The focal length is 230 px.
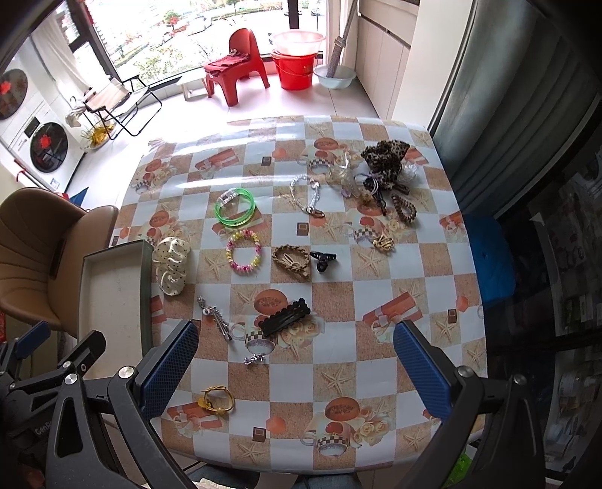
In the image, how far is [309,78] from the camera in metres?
1.36

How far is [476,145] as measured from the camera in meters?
0.37

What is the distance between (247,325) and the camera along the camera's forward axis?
345 millimetres

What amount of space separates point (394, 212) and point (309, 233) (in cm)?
16.7

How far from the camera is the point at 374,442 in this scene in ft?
0.85

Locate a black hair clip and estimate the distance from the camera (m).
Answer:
(288, 320), 0.341 m

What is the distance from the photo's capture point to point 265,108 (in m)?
1.36

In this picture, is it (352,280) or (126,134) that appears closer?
(352,280)

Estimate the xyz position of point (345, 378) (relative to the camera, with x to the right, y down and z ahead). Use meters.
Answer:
(0.076, 0.183, 0.309)

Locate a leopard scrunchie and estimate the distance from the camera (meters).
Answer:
(384, 158), 0.395 meters

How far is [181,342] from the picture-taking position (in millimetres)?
96

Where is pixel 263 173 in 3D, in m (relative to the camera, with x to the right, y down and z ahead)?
(-0.064, -0.170, 0.446)

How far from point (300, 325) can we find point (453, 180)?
540mm

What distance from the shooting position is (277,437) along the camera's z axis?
0.28m

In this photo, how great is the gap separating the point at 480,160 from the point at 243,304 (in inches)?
24.97

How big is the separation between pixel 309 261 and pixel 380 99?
126.1cm

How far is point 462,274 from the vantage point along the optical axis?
0.35 metres

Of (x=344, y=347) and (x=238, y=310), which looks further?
(x=238, y=310)

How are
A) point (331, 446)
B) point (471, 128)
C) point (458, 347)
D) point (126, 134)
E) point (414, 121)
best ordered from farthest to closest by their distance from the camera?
point (126, 134)
point (414, 121)
point (471, 128)
point (458, 347)
point (331, 446)
